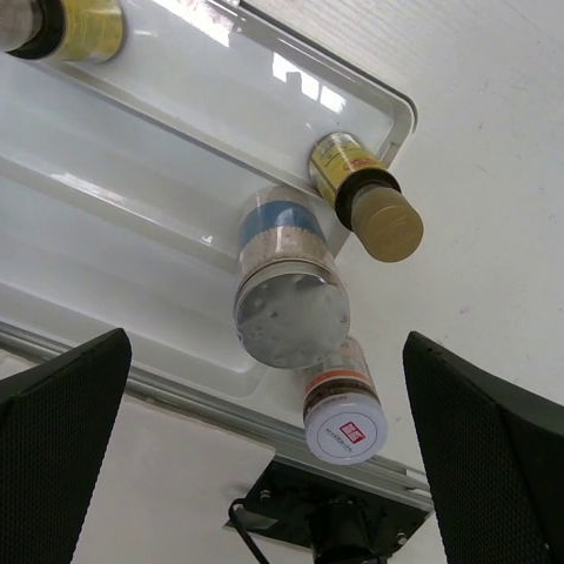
Sideways adjustment for the amber cap at (387, 223)?
Answer:
For the fingers to line up with the amber cap at (387, 223), the hand should shift 5.1 centimeters right.
What is the remaining forward travel for the fingers to reach the amber cap at (387, 223)?
Answer:
Depth-wise, along the approach, the amber cap at (387, 223) lies in front of the fingers by 6.9 centimeters.
I need the distance from the fingertips to the silver lid.
Answer:
The silver lid sits 7.0 centimeters from the gripper's fingertips.
